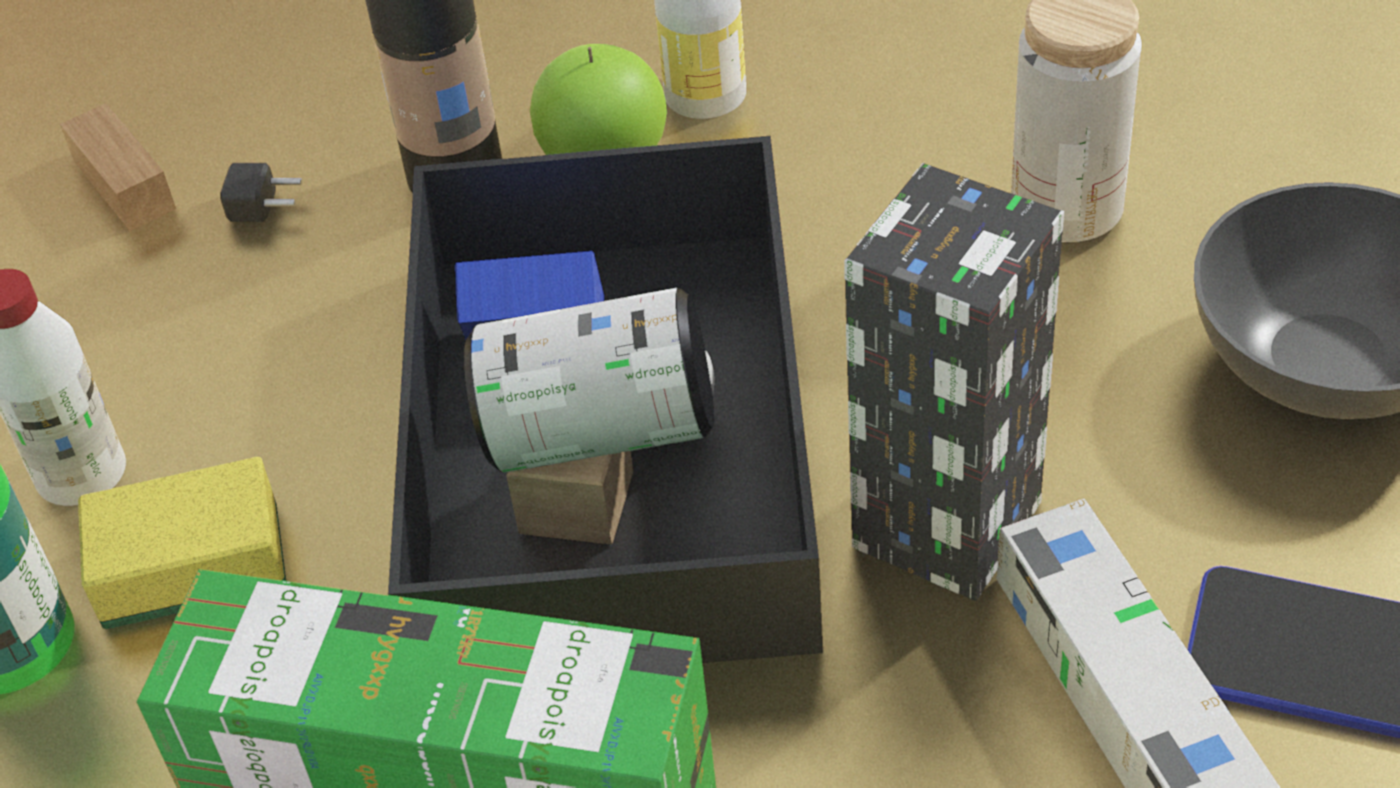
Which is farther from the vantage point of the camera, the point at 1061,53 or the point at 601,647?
the point at 1061,53

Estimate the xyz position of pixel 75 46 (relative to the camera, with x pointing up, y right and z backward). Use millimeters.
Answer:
(231, -416, -1392)

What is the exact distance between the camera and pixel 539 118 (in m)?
1.228

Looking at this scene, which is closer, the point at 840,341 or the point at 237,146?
the point at 840,341

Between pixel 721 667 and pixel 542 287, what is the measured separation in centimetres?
23.1

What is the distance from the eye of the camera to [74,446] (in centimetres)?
108.8

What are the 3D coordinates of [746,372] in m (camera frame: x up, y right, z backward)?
(0.012, 0.025, -1.145)

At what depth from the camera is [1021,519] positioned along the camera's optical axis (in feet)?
3.447

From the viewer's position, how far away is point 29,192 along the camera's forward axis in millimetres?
1294

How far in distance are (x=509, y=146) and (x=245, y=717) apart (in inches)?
21.73

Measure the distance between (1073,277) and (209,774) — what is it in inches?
22.34

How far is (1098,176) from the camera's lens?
115.8 centimetres

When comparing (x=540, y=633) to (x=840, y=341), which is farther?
(x=840, y=341)

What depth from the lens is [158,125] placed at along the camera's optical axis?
133.0cm

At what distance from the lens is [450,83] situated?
3.913 feet

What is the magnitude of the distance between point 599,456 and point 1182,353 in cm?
32.9

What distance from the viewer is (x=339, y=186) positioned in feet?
4.191
